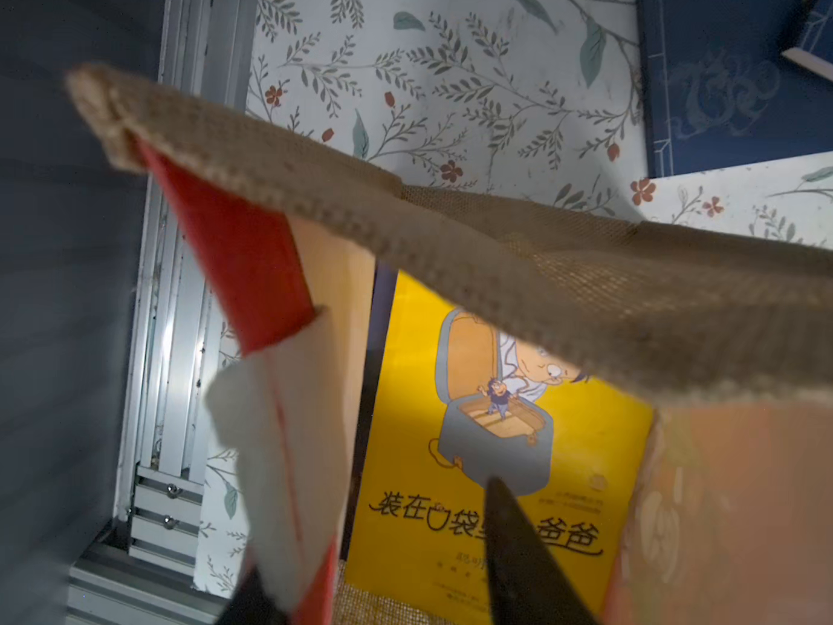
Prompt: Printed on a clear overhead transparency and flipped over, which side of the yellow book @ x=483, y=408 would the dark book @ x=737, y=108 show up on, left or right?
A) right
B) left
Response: B) left

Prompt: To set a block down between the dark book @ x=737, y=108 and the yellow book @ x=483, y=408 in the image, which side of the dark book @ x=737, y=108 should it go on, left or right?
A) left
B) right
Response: A) left

